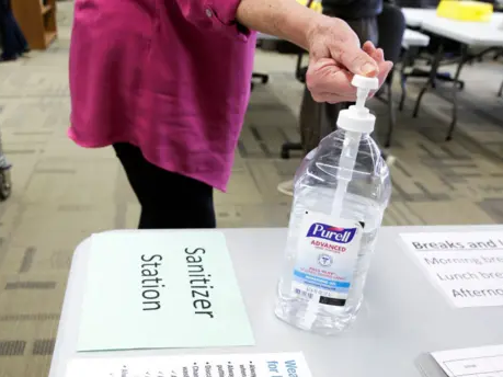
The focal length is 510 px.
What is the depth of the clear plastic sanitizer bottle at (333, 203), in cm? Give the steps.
Edge pixels: (359, 75), (320, 332)
Real span: about 31.8 cm
Span in the image = sqrt((359 - 320)^2 + (332 - 75)^2) = 260 px
Depth = focal length * real span / span in the image = 510 * 31.8 / 260 = 62.4 cm
